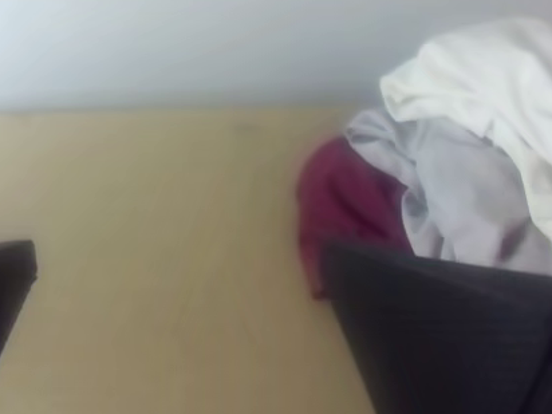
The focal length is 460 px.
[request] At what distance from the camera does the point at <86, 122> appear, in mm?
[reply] Estimated at 539 mm.
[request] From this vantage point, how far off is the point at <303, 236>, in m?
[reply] Estimated at 0.380 m.
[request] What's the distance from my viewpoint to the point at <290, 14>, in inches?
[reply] 22.3 in.
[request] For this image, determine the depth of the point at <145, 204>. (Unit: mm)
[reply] About 434 mm.
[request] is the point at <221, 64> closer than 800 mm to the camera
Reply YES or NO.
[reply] YES
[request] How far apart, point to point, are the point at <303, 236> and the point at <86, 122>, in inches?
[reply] 13.1 in
